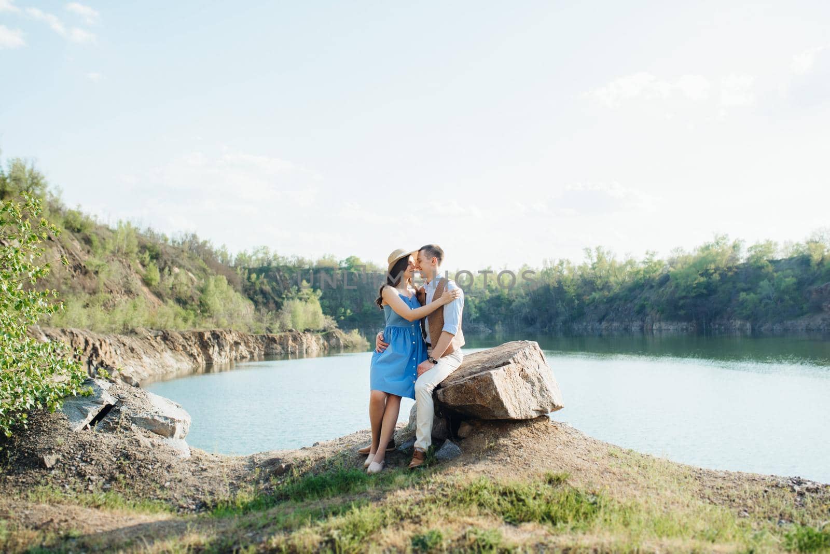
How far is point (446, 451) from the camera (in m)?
5.598
